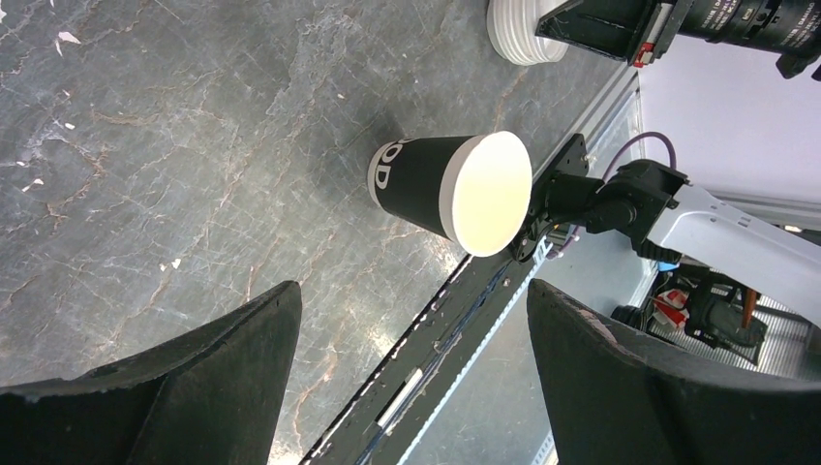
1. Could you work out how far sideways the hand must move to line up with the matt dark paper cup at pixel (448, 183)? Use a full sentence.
Lining my fingers up with the matt dark paper cup at pixel (448, 183) takes a sideways move of 0.023 metres right.
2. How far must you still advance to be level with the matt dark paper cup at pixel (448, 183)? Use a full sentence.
Along where the gripper points, the separation between its tips and the matt dark paper cup at pixel (448, 183) is 0.114 metres.
